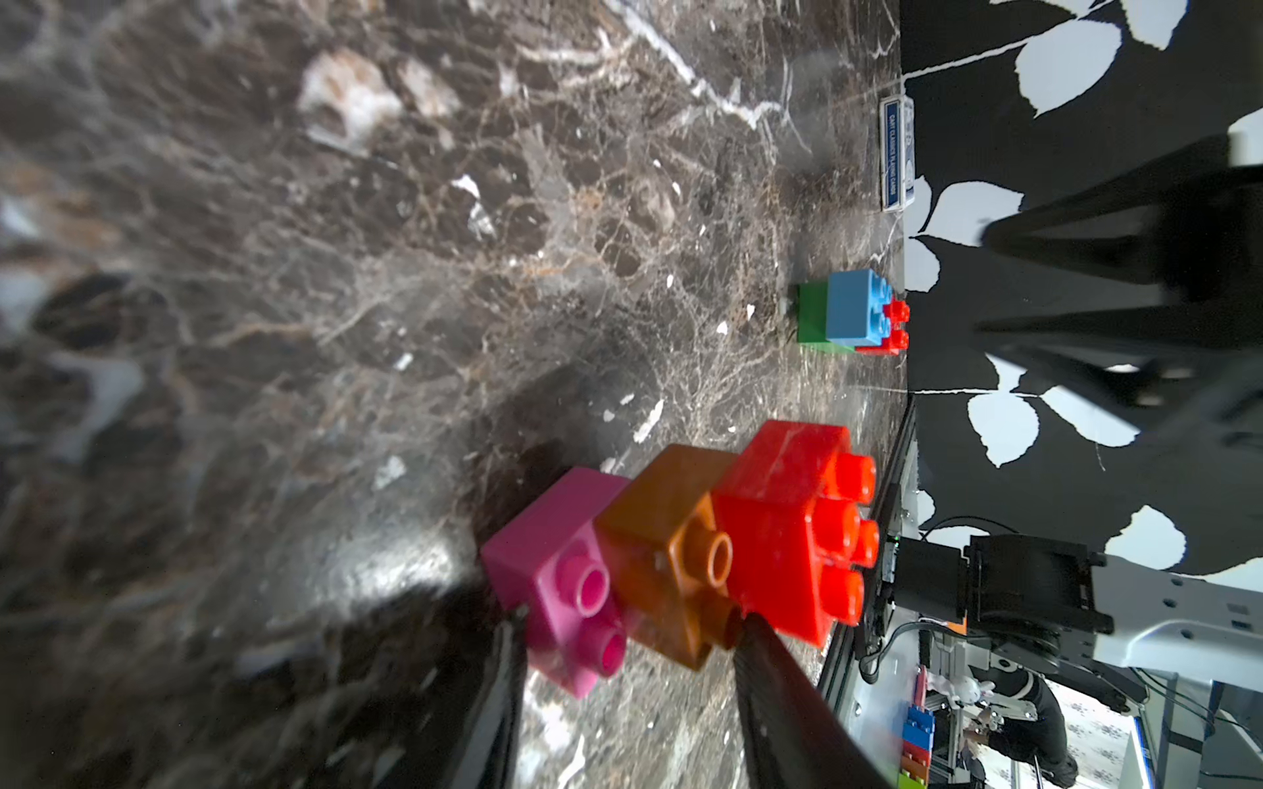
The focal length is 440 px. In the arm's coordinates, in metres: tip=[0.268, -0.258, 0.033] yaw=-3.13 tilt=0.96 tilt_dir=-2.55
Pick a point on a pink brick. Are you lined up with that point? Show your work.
Pink brick: pixel (541, 557)
Where the gripper would land if it went straight down: (620, 633)
Gap right in the picture ≈ -0.016 m
Gap up in the picture ≈ 0.018 m
Picture right, in the arm's axes = (cos(yaw), sin(yaw)) = (cos(-3.13), sin(-3.13)) = (-1.000, -0.012)
Picture up, in the arm's axes = (-sin(yaw), cos(yaw)) = (0.012, -1.000)
Move = gap right * picture right + gap up * picture up = -0.016 * (-1.000, -0.012) + 0.018 * (0.012, -1.000) = (0.016, -0.018) m
New position = tip + move = (0.268, -0.258) + (0.016, -0.018) = (0.284, -0.276) m
Distance to move = sqrt(0.016^2 + (-0.018)^2) = 0.024 m
Lined up (within 0.02 m)? 0.024 >= 0.02, so no
